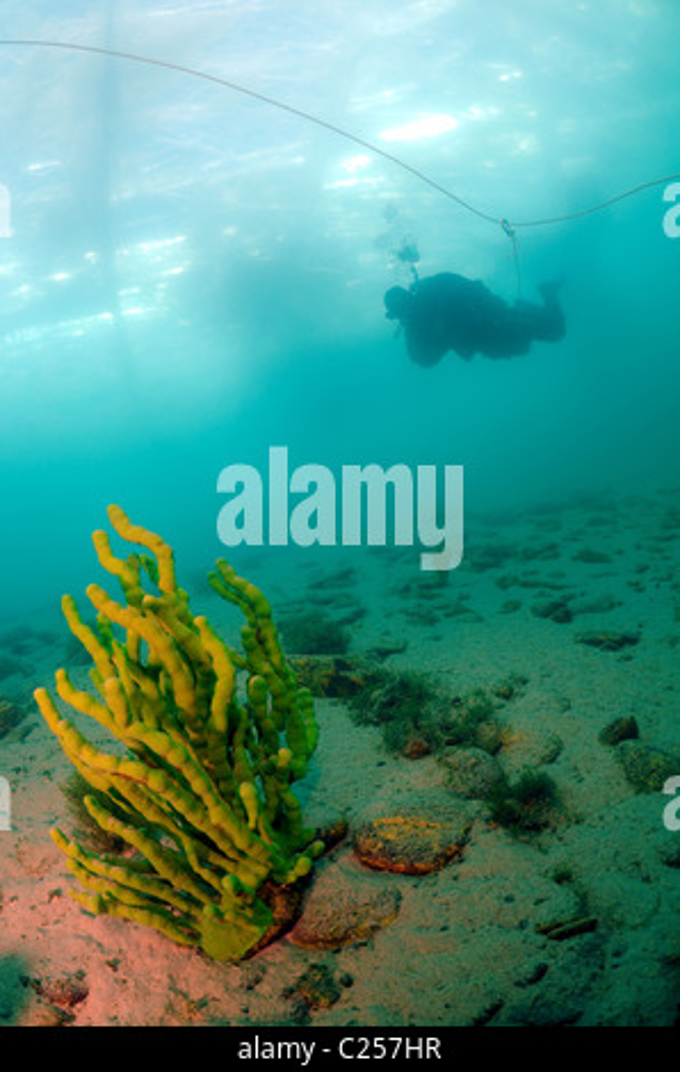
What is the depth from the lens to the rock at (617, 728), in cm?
425.0
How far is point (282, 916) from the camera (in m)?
2.828
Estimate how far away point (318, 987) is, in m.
2.477
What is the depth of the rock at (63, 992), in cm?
259.4
